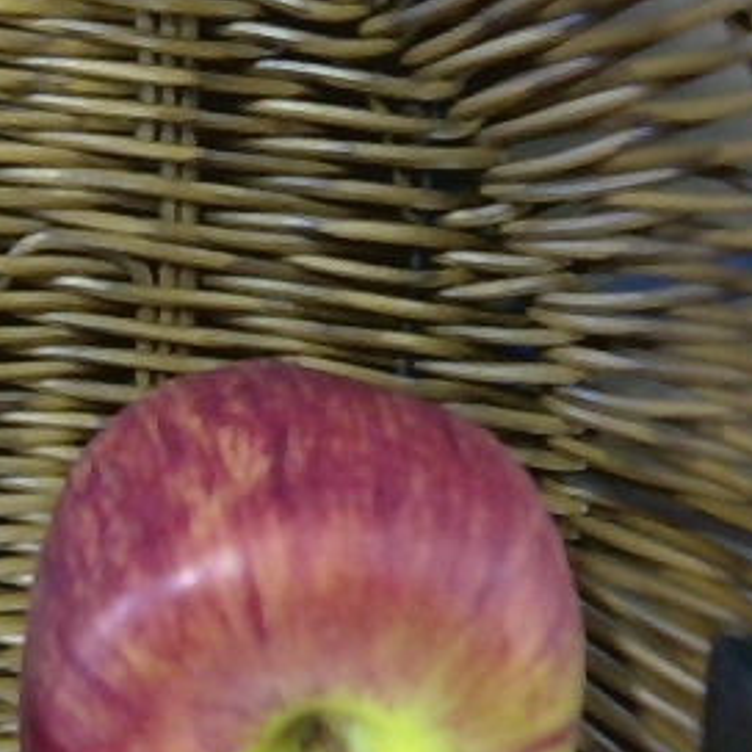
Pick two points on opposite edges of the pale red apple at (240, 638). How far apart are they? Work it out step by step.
Physical size ≈ 5.8 cm
Endpoints: (29, 638), (581, 638)
Size in the image = 581 − 29 = 552 px
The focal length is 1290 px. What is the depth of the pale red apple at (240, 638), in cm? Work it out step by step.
Distance from the camera = focal length × physical size ÷ size in the image = 1290 × 5.8 ÷ 552 = 13.6 cm
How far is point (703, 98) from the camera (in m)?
0.155
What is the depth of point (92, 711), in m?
0.130
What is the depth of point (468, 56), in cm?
17.1
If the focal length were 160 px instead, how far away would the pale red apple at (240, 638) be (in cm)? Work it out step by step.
Distance from the camera = focal length × physical size ÷ size in the image = 160 × 5.8 ÷ 552 = 1.7 cm
